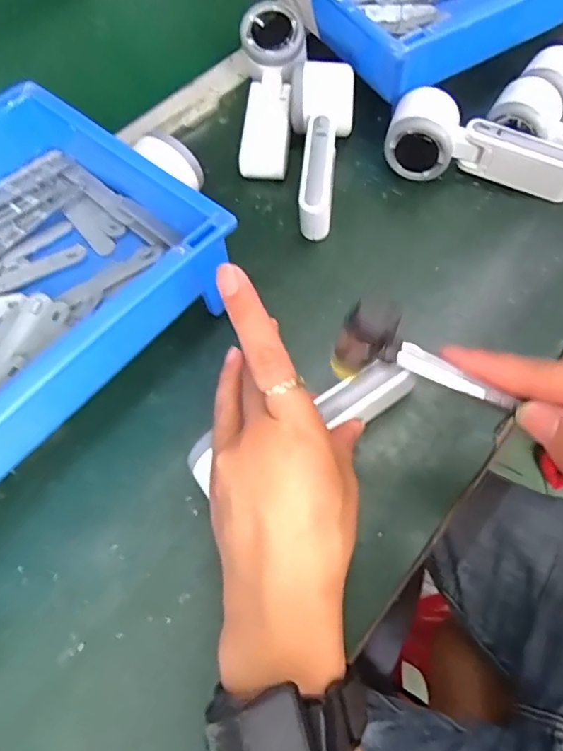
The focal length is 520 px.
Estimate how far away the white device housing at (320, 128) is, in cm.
44.7
